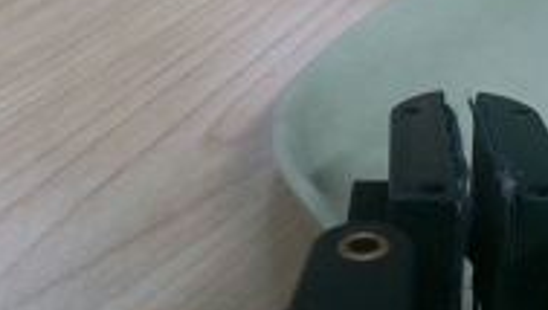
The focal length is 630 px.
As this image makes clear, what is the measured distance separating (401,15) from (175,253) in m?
0.073

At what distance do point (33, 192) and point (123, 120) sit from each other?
0.81 inches

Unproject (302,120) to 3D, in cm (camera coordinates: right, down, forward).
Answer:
(0.6, -0.7, 12.2)

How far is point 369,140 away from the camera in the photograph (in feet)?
0.391

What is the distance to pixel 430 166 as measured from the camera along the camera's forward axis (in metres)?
0.078

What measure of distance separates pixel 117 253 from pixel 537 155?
0.077 meters

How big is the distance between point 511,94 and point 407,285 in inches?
3.20

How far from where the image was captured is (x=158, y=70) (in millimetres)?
138

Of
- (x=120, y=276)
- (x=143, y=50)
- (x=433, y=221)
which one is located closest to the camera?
(x=433, y=221)

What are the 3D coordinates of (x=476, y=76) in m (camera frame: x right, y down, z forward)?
(0.044, -0.017, 0.132)

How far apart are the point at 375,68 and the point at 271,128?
25 millimetres

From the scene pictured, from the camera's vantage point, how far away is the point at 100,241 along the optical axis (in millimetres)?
122

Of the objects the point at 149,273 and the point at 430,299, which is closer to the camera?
the point at 430,299

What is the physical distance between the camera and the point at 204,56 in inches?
5.52

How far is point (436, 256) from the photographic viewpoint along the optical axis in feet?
0.238

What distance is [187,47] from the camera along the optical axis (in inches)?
5.56

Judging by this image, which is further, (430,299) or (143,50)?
(143,50)

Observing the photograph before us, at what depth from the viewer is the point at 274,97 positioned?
0.445 feet

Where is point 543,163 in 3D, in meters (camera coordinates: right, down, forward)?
(0.034, 0.001, 0.075)

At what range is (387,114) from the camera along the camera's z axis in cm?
12.3

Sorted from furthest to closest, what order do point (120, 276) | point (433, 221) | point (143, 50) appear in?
1. point (143, 50)
2. point (120, 276)
3. point (433, 221)

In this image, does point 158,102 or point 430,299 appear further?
point 158,102

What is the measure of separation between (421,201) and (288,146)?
5.3 cm
